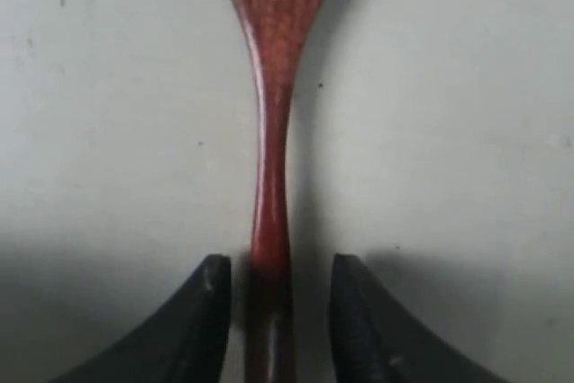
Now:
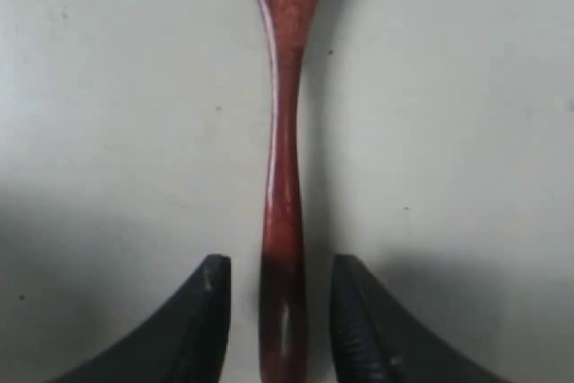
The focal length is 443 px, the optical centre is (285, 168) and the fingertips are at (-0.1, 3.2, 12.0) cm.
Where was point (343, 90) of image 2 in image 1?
[334, 122]
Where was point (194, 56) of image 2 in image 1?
[175, 89]
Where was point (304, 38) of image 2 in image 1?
[293, 73]
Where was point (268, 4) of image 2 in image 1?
[255, 37]
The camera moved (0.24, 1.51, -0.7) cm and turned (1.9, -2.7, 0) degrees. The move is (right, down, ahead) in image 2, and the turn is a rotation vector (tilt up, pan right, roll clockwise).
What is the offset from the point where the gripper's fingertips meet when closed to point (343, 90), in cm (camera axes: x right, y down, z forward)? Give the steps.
Match in image 1: (334, 122)
Lens distortion: small
With the camera's turn undone = (334, 122) rotated by (-1.9, 2.7, 0) degrees = (355, 137)
Disparity in y = 137 - 90 = 47 px
Pixels from centre = 137 - 168 = -31 px
Depth = (focal length * move down - pixels from centre * move ahead) / disparity = (443 * 1.51 - (-31) * (-0.7)) / 47 = (668.93 - 21.7) / 47 = 647.23 / 47 = 13.8 cm
Right of the camera = (x - centre x) * depth / focal length = (343 - 285) * 13.8 / 443 = 1.8 cm
Down from the camera = (y - centre y) * depth / focal length = (90 - 168) * 13.8 / 443 = -2.4 cm
Offset = (right, down, depth) - fingertips = (1.8, -2.4, 13.8) - (-0.1, 3.2, 12.0) = (1.9, -5.6, 1.8) cm
Would closing now pinch that exact spot? no
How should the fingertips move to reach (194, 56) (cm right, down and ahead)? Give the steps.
Match in image 1: (175, 89)
Lens distortion: small
With the camera's turn undone = (175, 89) rotated by (-1.9, 2.7, 0) degrees = (197, 105)
Disparity in y = 105 - 56 = 49 px
Pixels from centre = 105 - 168 = -63 px
Depth = (focal length * move down - pixels from centre * move ahead) / disparity = (443 * 1.51 - (-63) * (-0.7)) / 49 = (668.93 - 44.1) / 49 = 624.83 / 49 = 12.8 cm
Right of the camera = (x - centre x) * depth / focal length = (194 - 285) * 12.8 / 443 = -2.6 cm
Down from the camera = (y - centre y) * depth / focal length = (56 - 168) * 12.8 / 443 = -3.2 cm
Offset = (right, down, depth) - fingertips = (-2.6, -3.2, 12.8) - (-0.1, 3.2, 12.0) = (-2.5, -6.4, 0.8) cm
Would closing now pinch that exact spot? no
